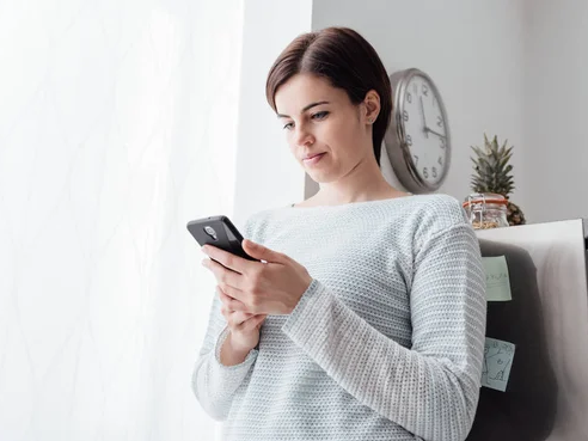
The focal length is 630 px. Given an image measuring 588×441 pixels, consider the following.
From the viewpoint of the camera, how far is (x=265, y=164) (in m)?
1.46

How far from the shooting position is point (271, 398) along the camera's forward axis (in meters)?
0.92

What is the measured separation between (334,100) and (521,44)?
182cm

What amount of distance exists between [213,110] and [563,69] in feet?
5.37

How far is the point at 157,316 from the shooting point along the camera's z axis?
1.23 m

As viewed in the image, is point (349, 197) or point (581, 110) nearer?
point (349, 197)

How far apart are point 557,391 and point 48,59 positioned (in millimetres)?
1025

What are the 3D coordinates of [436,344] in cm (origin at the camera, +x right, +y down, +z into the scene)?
(19, 17, 86)

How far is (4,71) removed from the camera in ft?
3.32

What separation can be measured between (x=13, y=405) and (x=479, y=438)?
0.78 meters

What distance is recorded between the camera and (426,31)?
1917 mm

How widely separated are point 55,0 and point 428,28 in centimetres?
119

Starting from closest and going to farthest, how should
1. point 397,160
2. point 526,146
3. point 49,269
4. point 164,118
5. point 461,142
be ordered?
point 49,269 → point 164,118 → point 397,160 → point 461,142 → point 526,146

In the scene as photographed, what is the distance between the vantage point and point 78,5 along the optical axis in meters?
1.13

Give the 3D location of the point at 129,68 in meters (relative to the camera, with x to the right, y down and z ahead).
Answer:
(-0.32, -0.30, 1.22)

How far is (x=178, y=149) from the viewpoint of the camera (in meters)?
1.32

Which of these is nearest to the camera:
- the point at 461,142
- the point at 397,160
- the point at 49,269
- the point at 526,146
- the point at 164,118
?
the point at 49,269

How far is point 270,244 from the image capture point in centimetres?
110

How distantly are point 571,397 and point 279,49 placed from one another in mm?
961

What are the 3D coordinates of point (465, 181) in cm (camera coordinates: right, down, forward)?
(55, -13, 202)

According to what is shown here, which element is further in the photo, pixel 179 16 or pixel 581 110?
pixel 581 110

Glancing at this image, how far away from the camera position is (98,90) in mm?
1159
